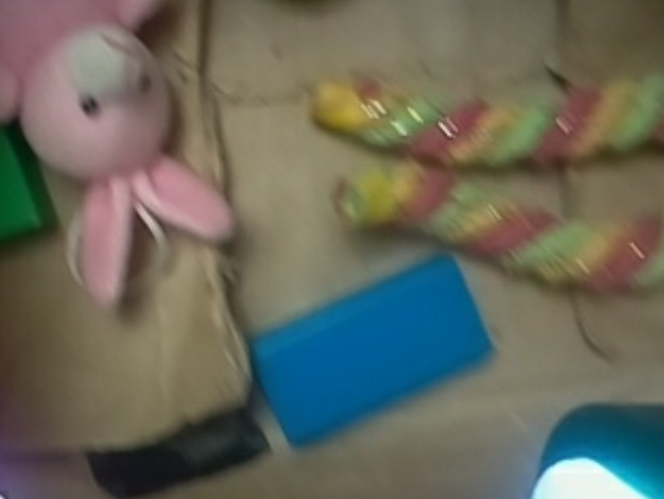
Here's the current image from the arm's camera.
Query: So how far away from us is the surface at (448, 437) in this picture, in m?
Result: about 0.199 m
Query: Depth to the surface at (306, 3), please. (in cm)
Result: about 18.6 cm
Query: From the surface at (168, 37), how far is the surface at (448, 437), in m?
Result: about 0.131 m
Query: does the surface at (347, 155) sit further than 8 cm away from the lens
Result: yes
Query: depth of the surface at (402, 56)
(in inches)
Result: about 7.3 in
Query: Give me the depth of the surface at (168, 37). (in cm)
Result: about 18.1 cm
